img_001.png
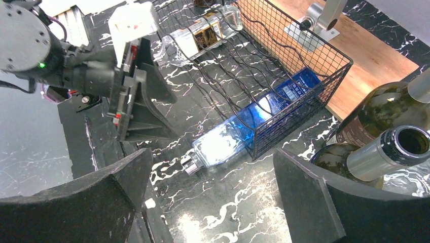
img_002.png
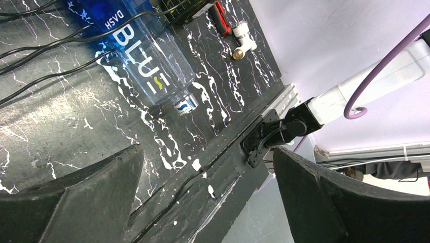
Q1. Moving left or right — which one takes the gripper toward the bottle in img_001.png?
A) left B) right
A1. B)

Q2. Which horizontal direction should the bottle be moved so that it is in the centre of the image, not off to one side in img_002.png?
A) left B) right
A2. B)

